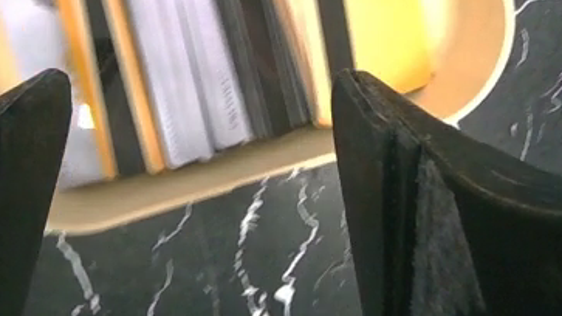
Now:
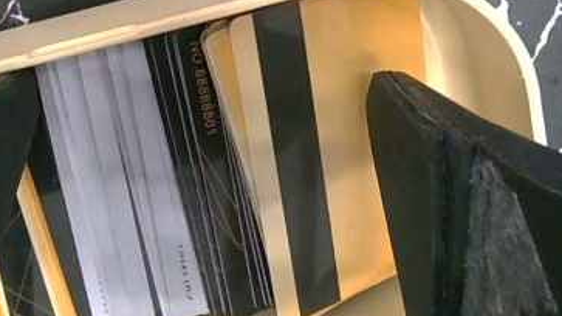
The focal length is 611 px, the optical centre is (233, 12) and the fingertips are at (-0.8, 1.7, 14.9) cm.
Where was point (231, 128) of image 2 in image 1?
out of view
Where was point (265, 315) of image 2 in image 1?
[299, 132]
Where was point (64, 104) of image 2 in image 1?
out of view
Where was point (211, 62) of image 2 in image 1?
out of view
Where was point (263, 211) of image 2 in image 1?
[296, 35]
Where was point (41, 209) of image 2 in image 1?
[128, 36]
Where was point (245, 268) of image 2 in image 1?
[279, 92]
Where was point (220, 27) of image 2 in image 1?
out of view
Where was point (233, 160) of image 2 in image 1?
out of view
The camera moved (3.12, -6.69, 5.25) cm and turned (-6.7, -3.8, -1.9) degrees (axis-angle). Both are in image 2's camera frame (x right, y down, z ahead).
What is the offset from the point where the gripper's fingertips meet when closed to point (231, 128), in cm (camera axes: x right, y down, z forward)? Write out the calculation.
Match in image 1: out of view, so can't triangulate
Estimated depth: about 14.9 cm
Right of the camera = (x - centre x) * depth / focal length = (231 - 233) * 14.9 / 611 = 0.0 cm
Down from the camera = (y - centre y) * depth / focal length = (128 - 12) * 14.9 / 611 = 2.8 cm
Offset = (right, down, depth) - fingertips = (0.0, 2.8, 14.9) - (-0.8, 1.7, 14.9) = (0.8, 1.1, 0.0) cm
Between the fingers? yes
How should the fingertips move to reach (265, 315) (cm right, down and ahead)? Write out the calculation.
Match in image 1: (299, 132)
Lens distortion: small
With the camera's turn undone = (299, 132) rotated by (6.7, 3.8, 1.9) degrees = (336, 63)
Parallax in y = 63 - 315 = -252 px
Pixels from centre = 63 - 12 = 51 px
Depth = (focal length * move down - pixels from centre * move ahead) / parallax = (611 * (-6.69) - 51 * 5.25) / (-252) = (-4087.59 - 267.75) / (-252) = -4355.34 / (-252) = 17.3 cm
Right of the camera = (x - centre x) * depth / focal length = (265 - 233) * 17.3 / 611 = 0.9 cm
Down from the camera = (y - centre y) * depth / focal length = (315 - 12) * 17.3 / 611 = 8.6 cm
Offset = (right, down, depth) - fingertips = (0.9, 8.6, 17.3) - (-0.8, 1.7, 14.9) = (1.7, 6.9, 2.4) cm
Between the fingers? no
